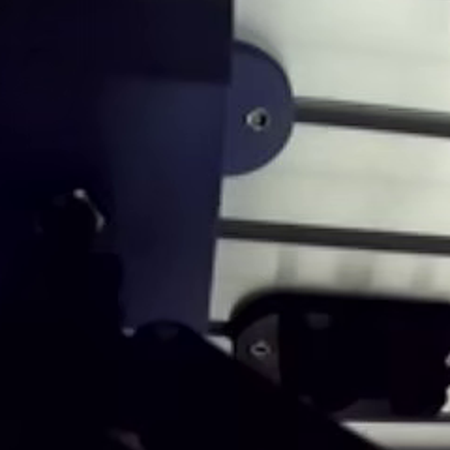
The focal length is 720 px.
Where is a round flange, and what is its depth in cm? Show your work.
Pixel: (257, 92)
Edge pixels: (257, 166), (262, 50)
Size in pixels = √((262 - 257)² + (166 - 50)²) = 116 px
Real size ≈ 3.9 cm
Depth = focal length · real size / size in pixels = 720 · 3.9 / 116 = 24.2 cm
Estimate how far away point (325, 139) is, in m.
0.24
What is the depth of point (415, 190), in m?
0.25
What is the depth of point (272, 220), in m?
0.26
